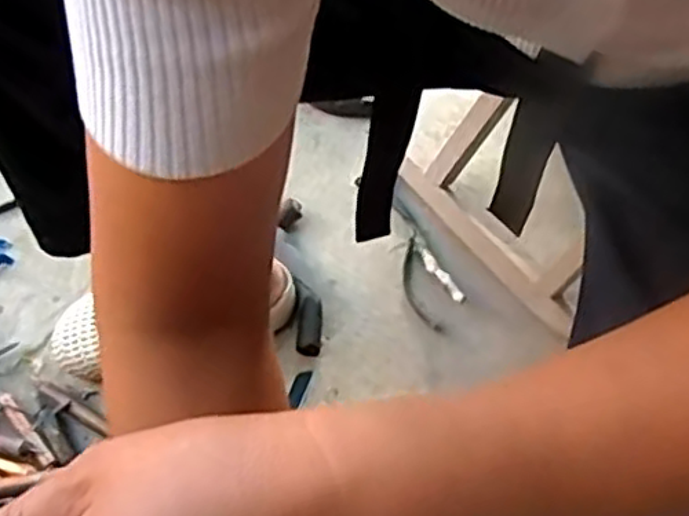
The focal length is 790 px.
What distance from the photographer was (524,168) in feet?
1.746

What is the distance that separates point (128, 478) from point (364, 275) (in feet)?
2.140

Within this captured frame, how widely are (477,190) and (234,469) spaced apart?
0.747m

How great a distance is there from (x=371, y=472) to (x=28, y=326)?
2.377 ft

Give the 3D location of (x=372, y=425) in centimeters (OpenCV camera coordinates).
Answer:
(0.8, 4.9, 22.3)

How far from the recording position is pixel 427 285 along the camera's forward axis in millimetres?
853

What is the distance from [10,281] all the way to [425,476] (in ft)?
2.514

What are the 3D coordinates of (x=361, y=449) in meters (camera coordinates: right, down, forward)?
(0.005, 0.055, 0.219)

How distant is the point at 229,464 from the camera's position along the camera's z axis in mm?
222

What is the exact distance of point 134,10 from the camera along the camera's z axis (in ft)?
0.814

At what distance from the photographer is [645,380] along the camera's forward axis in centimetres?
22.6

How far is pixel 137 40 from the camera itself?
25.4 cm

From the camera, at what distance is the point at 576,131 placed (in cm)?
48.9

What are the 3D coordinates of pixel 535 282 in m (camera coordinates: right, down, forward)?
(0.198, 0.031, 0.823)

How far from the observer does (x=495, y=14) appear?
1.009ft

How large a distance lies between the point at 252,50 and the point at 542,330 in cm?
61.1

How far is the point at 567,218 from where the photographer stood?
0.823 metres

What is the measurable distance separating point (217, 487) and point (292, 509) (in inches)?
0.90
